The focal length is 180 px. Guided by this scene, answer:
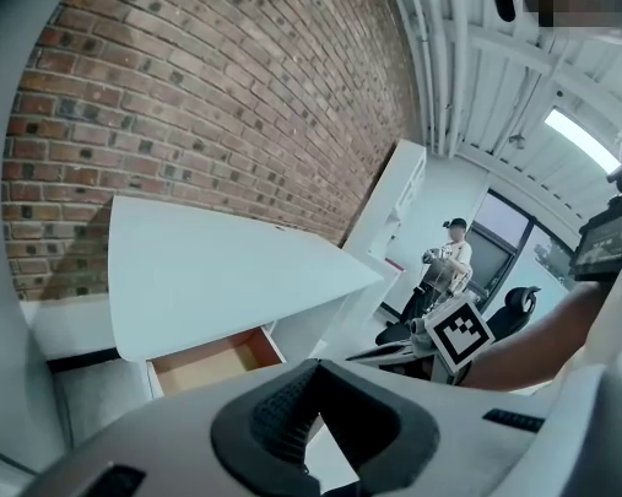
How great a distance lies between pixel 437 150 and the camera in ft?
7.59

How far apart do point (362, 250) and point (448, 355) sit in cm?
170.5

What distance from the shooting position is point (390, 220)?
2.08 metres

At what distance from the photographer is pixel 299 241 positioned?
0.97 meters

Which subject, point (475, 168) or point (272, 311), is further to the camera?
point (475, 168)

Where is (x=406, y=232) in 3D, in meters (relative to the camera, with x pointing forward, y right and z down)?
(2.618, 1.443, -0.264)

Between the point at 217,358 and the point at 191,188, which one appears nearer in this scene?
the point at 217,358

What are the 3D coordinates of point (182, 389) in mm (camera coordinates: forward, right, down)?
(289, -288, 301)

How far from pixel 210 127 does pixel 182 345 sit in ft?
2.34

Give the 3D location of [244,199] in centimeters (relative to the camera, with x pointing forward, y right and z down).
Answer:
(85.4, -31.4, -23.7)

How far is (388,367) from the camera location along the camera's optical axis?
193 millimetres

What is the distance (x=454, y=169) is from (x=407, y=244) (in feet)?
4.58

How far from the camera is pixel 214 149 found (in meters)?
0.63

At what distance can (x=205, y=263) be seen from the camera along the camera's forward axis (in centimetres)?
37.3

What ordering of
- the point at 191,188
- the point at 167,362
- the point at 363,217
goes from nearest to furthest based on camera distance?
the point at 167,362, the point at 191,188, the point at 363,217

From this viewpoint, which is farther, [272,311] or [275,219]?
[275,219]

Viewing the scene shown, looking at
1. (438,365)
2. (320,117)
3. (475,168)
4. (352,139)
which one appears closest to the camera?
(438,365)

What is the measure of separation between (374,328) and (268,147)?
218.9cm

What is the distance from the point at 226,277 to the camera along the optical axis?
363mm

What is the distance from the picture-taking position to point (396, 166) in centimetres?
166.2

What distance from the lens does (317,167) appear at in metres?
1.11

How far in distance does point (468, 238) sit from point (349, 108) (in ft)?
8.75

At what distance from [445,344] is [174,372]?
20.25 inches
